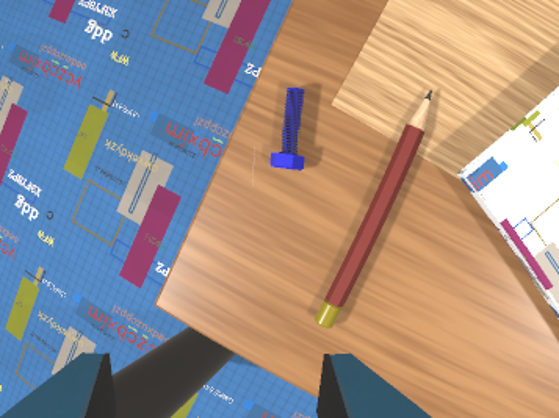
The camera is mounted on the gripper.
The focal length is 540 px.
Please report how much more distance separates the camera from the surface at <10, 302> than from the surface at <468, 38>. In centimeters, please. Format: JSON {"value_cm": 79.8}
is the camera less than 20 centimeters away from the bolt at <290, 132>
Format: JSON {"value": false}
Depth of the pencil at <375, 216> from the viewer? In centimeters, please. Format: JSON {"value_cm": 26.6}
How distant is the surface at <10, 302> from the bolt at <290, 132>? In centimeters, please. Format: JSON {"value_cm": 101.2}
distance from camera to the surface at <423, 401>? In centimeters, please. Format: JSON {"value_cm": 27.5}
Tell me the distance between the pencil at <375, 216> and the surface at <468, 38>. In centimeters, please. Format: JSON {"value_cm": 10.5}
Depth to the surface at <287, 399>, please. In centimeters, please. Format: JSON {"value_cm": 93.2}
